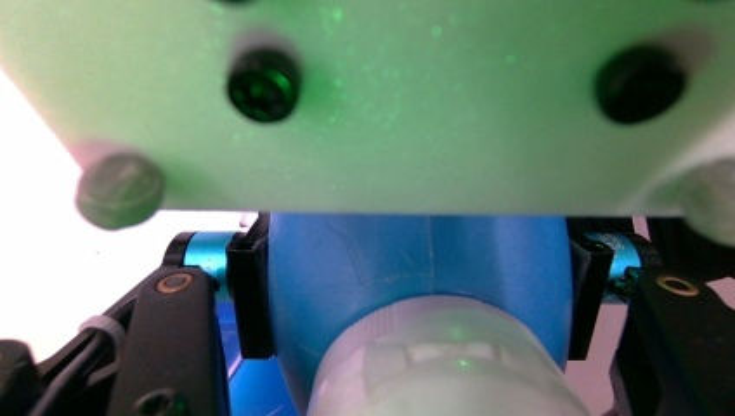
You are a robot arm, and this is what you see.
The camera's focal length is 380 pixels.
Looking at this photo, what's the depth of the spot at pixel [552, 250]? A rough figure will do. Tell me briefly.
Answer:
73 millimeters or so.
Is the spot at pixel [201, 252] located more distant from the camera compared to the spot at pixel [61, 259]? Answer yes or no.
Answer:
no
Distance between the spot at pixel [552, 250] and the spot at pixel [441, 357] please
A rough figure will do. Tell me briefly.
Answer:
It's about 34 millimeters.
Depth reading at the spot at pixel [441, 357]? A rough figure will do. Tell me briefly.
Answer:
I'd estimate 54 millimeters.
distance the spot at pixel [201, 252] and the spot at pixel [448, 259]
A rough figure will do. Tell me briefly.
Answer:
They're about 55 millimeters apart.
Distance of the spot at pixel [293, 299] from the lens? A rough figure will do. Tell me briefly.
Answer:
About 72 millimeters.
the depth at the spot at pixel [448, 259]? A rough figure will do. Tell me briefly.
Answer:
Around 67 millimeters.
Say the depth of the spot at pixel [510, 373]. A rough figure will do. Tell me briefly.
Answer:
I'd estimate 52 millimeters.
